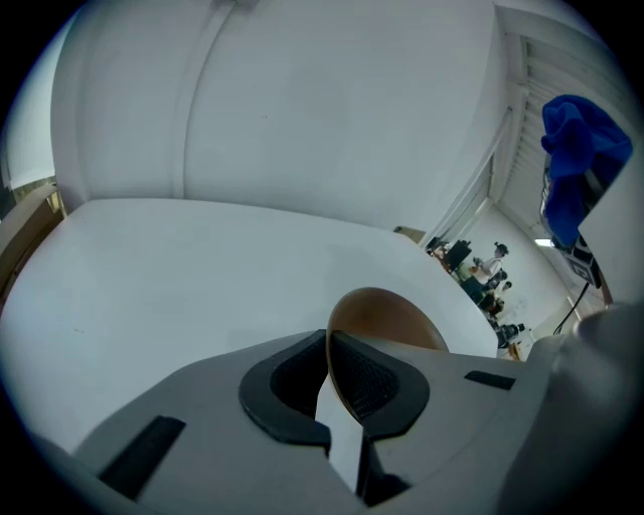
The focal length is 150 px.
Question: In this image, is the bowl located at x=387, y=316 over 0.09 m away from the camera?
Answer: Yes

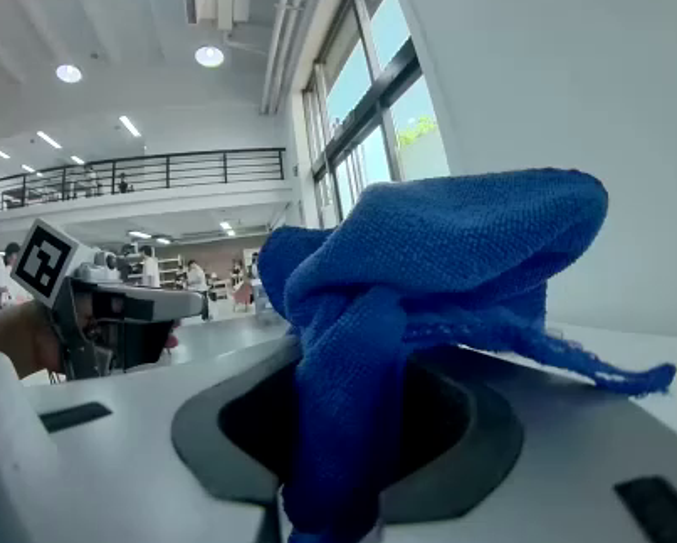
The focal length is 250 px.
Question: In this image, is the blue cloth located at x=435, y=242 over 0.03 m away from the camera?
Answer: Yes

